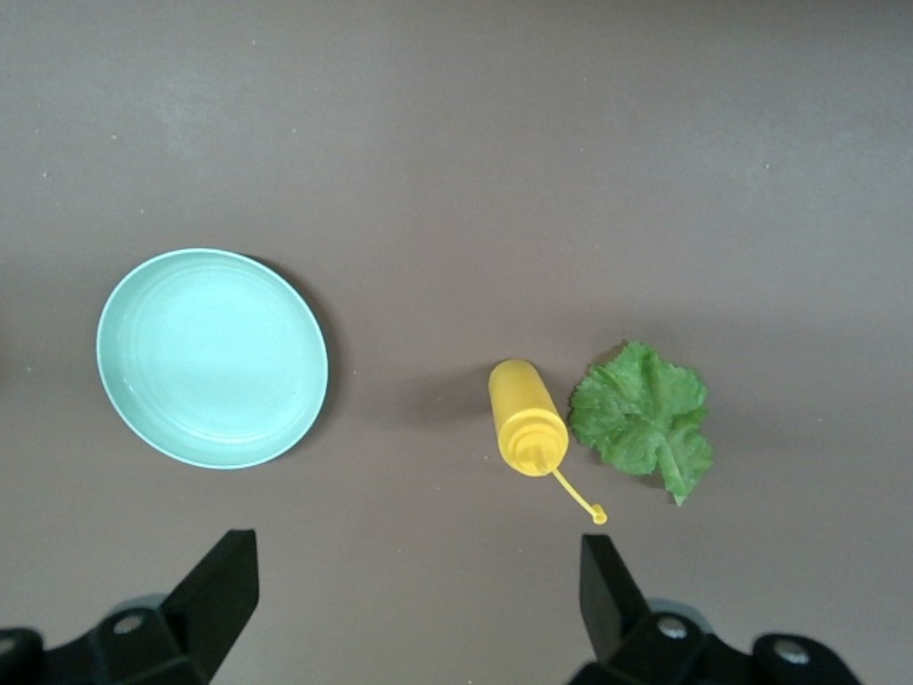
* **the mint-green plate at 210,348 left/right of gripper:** Left.
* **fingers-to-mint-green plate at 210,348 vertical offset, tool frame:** 0.02 m up.
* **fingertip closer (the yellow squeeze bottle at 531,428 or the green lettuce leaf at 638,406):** The yellow squeeze bottle.
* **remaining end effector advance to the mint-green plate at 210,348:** 0.33 m.
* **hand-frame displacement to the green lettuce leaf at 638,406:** 0.18 m right; 0.04 m down; 0.34 m forward.
